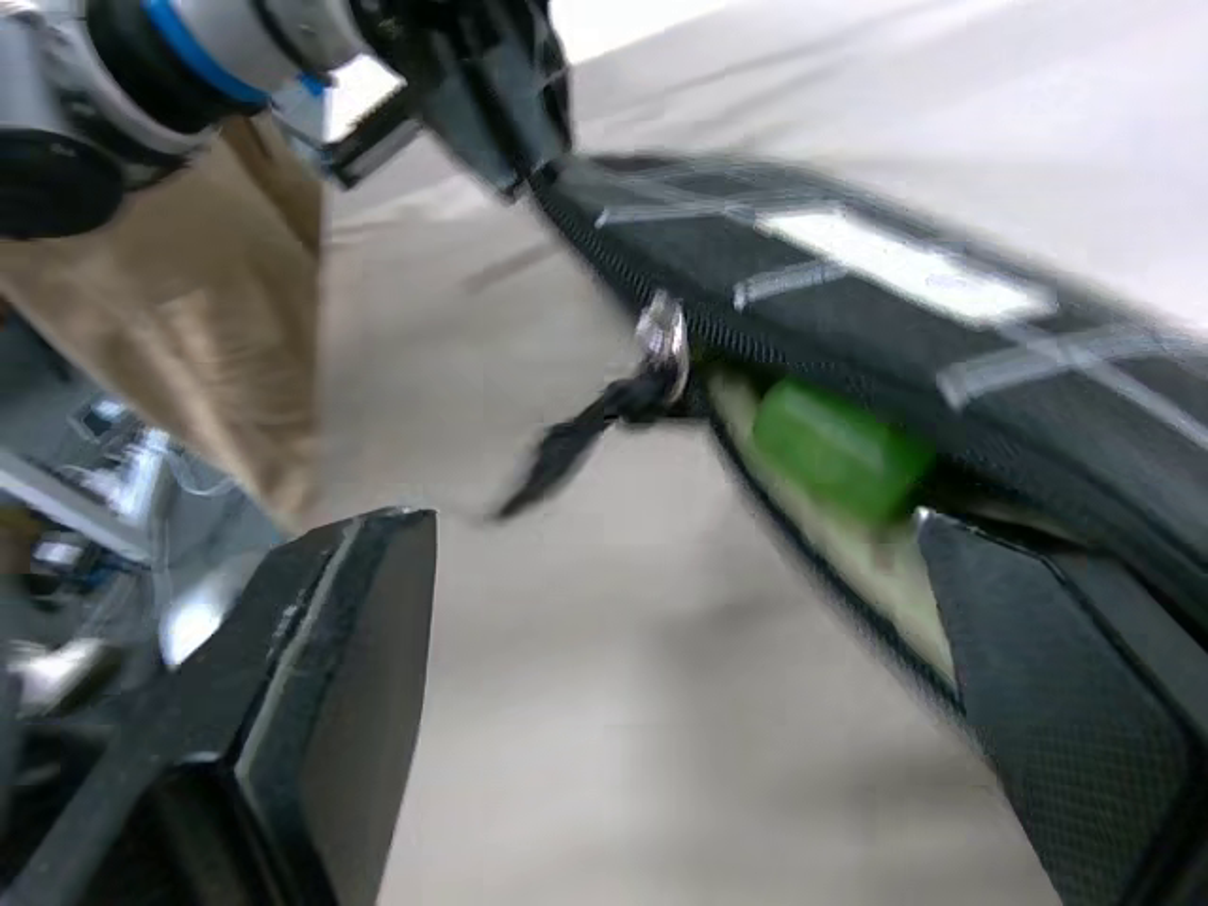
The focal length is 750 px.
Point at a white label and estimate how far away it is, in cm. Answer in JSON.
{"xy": [940, 291], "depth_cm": 11.7}
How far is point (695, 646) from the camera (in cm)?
16.8
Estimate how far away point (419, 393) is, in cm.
25.9
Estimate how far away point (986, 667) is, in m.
0.082
